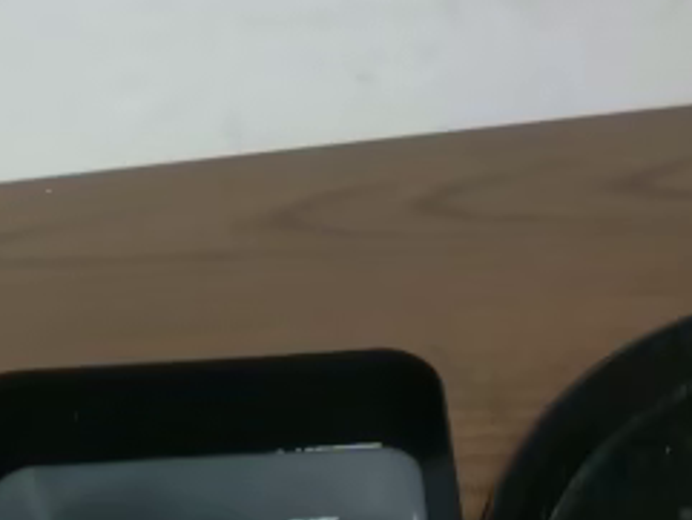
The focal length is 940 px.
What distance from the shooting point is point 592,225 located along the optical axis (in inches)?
19.59

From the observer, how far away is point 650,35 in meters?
0.601

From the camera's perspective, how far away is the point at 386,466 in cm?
34.6

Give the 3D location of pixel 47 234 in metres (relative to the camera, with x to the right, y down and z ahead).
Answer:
(-0.179, -0.015, 0.547)

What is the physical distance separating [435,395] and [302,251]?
19.2 centimetres

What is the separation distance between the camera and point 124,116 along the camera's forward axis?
0.602m

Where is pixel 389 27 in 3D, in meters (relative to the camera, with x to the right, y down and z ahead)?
(0.025, -0.144, 0.586)

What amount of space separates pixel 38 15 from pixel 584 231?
1.143ft

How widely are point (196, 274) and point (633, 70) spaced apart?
0.314 m

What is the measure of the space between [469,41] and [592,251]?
184mm

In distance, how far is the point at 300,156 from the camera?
0.608 metres

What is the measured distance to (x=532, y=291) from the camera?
448 millimetres

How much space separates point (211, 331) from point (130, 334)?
40mm

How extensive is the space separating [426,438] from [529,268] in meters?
0.154

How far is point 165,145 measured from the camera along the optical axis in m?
0.614

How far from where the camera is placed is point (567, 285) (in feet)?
1.478

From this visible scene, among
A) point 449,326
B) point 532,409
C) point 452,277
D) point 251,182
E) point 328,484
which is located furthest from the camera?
point 251,182

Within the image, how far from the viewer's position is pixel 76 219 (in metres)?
0.562

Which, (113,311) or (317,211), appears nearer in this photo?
(113,311)

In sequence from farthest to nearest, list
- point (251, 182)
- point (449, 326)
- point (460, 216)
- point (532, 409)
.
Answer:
point (251, 182), point (460, 216), point (449, 326), point (532, 409)

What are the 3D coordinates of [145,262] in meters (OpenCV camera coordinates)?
(-0.111, 0.002, 0.507)

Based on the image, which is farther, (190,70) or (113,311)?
(190,70)

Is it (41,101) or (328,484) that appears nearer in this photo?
(328,484)
